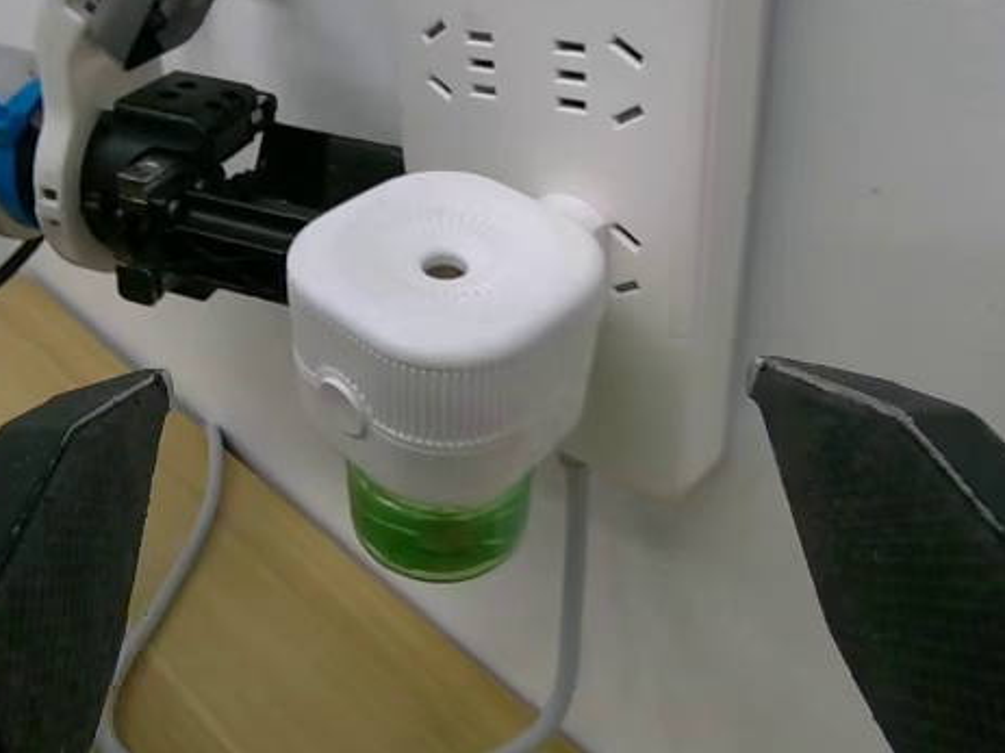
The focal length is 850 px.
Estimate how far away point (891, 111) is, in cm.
16.3
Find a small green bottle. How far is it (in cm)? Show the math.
Location: (422, 541)
Edges: (354, 521), (523, 529)
Span in the image = sqrt((523 - 354)^2 + (529 - 521)^2) = 169 px
Real span: about 3.8 cm
Distance = focal length * real span / span in the image = 850 * 3.8 / 169 = 19.1 cm
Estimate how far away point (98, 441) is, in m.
0.08
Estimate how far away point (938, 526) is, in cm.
7.1
